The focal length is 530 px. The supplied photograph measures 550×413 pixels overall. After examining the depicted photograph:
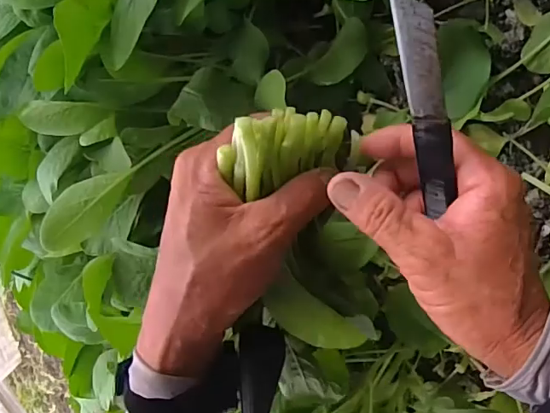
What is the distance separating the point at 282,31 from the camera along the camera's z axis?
1.745 ft

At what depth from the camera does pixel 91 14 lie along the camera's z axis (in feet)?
1.291

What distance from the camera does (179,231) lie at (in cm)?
27.4

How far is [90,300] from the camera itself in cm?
47.6

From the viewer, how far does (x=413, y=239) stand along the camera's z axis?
0.804ft

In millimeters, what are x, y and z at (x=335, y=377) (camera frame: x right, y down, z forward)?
(42, 124, 368)

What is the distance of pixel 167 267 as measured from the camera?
27.4cm

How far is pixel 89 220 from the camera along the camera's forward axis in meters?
0.457

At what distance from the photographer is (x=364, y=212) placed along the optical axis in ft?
0.844

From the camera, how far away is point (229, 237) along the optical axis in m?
0.263

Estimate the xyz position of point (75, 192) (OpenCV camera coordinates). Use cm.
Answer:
(-18.2, -2.0, 44.8)

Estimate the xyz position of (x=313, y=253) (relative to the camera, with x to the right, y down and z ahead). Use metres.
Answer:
(0.025, 0.031, 0.344)
